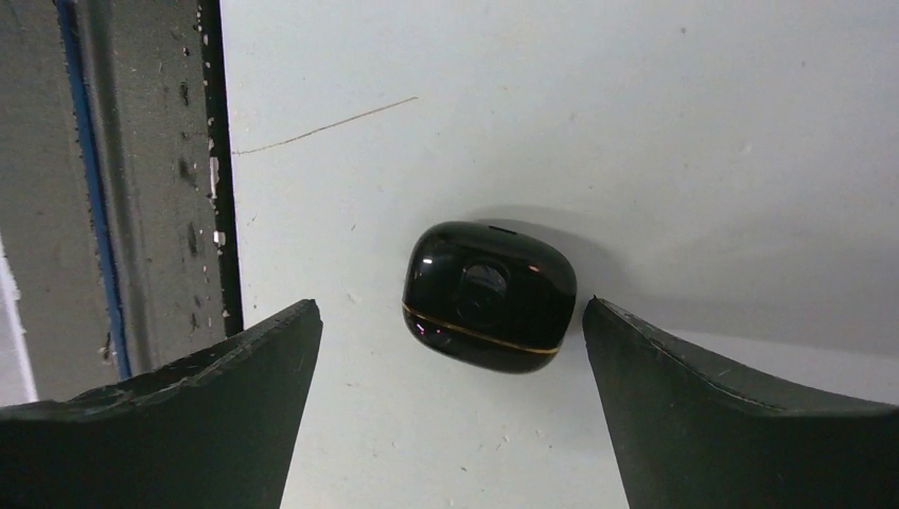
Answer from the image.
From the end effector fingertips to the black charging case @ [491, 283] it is 2 centimeters.
